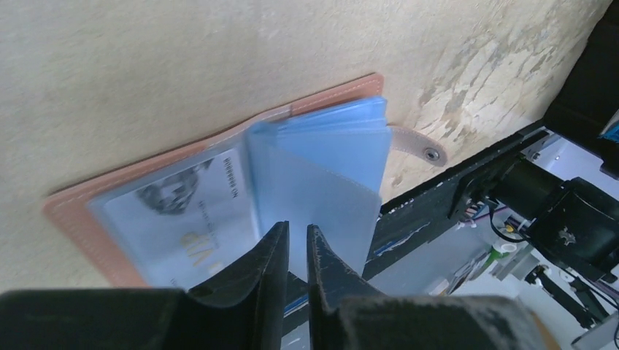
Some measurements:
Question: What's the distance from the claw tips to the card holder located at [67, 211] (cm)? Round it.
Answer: about 9 centimeters

